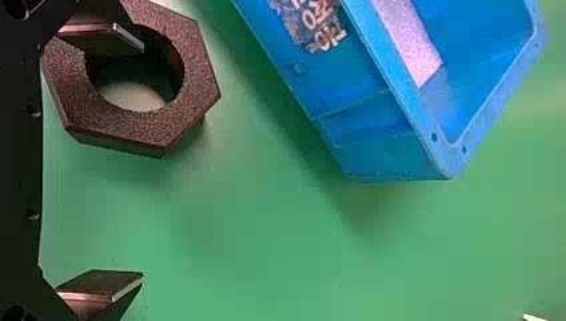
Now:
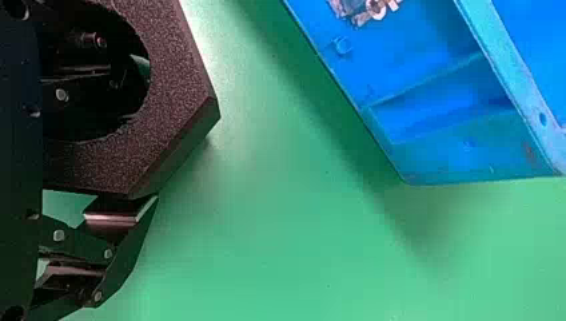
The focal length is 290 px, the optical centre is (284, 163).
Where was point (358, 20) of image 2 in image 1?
[310, 49]
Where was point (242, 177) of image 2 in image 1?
[211, 172]
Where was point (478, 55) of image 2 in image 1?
[387, 90]
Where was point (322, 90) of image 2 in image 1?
[282, 101]
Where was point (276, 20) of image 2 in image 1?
[245, 42]
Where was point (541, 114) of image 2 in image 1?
[433, 133]
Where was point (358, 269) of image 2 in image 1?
[306, 249]
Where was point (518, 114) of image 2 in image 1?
[415, 134]
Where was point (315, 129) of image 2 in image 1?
[275, 134]
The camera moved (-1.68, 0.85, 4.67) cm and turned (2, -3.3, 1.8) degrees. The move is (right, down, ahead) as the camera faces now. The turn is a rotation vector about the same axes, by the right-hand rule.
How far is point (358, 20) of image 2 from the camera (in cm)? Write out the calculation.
Match in image 1: (310, 49)
Lens distortion: small
Without the rotation = (310, 49) rotated by (-2, 3.3, -1.8) degrees = (323, 59)
Shift in y = 59 - 20 = 39 px
Pixels from centre = 59 - 163 = -104 px
Depth = (focal length × move down - pixels from centre × move ahead) / shift = (290 × 0.85 - (-104) × 4.67) / 39 = (246.5 - (-485.68)) / 39 = 732.18 / 39 = 18.8 cm
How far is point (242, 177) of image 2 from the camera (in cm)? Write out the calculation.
Match in image 1: (211, 172)
Lens distortion: small
Without the rotation = (211, 172) rotated by (-2, 3.3, -1.8) degrees = (229, 184)
Shift in x = 229 - 242 = -13 px
Pixels from centre = 229 - 284 = -55 px
Depth = (focal length × move right - pixels from centre × move ahead) / shift = (290 × (-1.68) - (-55) × 4.67) / (-13) = (-487.2 - (-256.85)) / (-13) = -230.35 / (-13) = 17.7 cm
